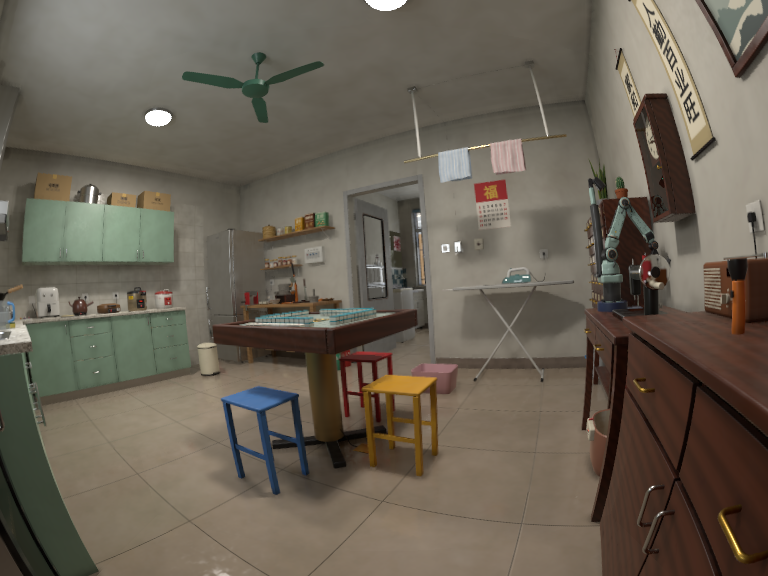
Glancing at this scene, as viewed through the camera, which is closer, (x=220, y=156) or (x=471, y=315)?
(x=471, y=315)

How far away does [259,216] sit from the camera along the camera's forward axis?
4845 mm

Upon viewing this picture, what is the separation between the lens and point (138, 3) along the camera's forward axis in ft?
3.62

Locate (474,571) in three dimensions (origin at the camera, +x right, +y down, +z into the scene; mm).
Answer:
(291, 911, 778)

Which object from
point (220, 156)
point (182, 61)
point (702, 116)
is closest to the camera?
point (702, 116)

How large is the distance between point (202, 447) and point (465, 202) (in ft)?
10.58

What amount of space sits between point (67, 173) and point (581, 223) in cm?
570.5

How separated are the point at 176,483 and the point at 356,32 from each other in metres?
3.01

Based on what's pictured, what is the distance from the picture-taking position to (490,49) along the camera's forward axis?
209.3 centimetres

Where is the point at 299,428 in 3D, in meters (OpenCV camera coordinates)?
(-0.408, 0.679, 1.488)

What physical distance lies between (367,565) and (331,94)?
3.35 metres

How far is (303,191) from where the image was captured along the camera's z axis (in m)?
4.41

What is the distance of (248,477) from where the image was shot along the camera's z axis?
4.707 ft

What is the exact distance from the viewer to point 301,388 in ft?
10.10

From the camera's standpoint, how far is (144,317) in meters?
3.06

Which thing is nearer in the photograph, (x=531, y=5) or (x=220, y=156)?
(x=531, y=5)

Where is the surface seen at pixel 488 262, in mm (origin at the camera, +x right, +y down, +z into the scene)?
(1068, -261, 3307)

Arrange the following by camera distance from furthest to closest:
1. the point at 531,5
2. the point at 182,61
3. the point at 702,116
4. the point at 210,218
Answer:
the point at 210,218 → the point at 182,61 → the point at 531,5 → the point at 702,116

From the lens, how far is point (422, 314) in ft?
22.18

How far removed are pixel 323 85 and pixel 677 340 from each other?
3047 mm

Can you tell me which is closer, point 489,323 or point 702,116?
point 702,116

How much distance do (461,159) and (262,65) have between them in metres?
1.80

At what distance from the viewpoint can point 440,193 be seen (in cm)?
351.5
